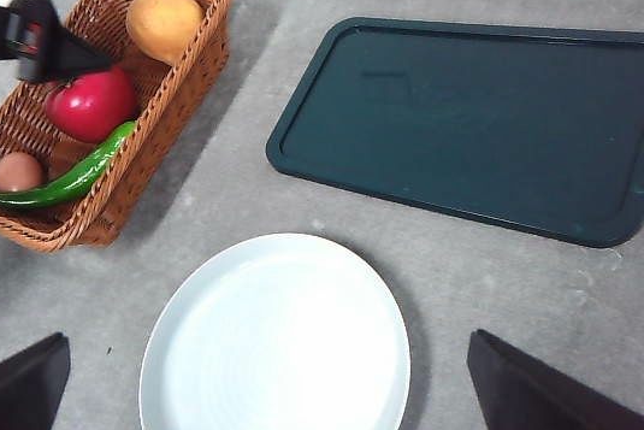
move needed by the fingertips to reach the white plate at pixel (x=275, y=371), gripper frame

right by 0.2 inches, down by 5.9 inches and forward by 7.5 inches

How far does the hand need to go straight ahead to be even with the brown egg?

roughly 14.9 inches

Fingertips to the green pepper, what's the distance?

roughly 15.5 inches

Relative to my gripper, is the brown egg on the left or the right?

left

